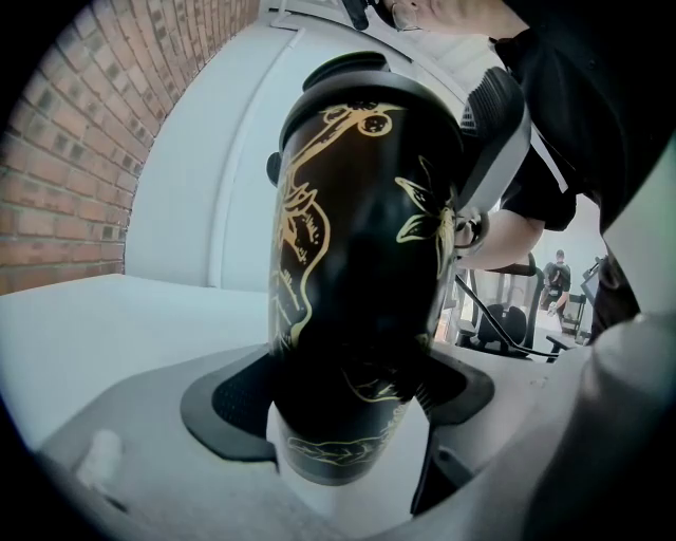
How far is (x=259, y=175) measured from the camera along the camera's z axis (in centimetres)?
47.9

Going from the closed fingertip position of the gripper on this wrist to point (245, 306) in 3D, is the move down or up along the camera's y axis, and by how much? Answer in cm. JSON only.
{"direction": "down", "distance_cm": 4.6}

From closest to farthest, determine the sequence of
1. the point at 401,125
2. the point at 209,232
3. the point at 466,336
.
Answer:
the point at 401,125 → the point at 209,232 → the point at 466,336

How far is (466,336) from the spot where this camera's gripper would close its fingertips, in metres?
0.814

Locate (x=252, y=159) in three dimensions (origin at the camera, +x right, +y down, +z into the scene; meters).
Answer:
(-0.313, -0.383, 0.463)

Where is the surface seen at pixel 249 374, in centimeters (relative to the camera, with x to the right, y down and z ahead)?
(-4.8, 5.7, 6.8)

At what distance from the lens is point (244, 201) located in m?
0.471

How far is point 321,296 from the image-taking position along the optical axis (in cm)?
6.3

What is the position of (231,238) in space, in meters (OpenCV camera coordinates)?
(-0.362, -0.094, 0.467)

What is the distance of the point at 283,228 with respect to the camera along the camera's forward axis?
0.071m

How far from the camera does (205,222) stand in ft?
1.384

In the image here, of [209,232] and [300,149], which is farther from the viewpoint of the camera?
[209,232]

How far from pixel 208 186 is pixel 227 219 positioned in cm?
13.8

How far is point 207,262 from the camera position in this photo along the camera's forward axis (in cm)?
43.0

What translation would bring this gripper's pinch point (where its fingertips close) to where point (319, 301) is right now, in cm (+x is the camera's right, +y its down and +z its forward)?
(-1.7, -3.9, -4.6)

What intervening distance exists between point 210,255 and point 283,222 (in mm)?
530

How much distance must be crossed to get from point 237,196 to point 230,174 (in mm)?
77

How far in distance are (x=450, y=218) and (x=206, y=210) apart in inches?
24.77

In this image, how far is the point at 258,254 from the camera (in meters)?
0.504

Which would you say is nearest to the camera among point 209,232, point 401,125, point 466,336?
point 401,125

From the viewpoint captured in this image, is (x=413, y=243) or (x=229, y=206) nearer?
(x=413, y=243)

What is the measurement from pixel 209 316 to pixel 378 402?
0.336 metres

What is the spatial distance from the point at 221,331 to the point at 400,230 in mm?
308

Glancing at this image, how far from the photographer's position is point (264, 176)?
1.595 ft

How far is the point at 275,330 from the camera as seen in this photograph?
0.259ft

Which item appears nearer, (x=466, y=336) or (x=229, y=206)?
(x=229, y=206)

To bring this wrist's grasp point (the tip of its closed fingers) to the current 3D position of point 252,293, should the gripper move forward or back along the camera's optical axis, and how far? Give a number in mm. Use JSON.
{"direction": "forward", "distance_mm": 357}
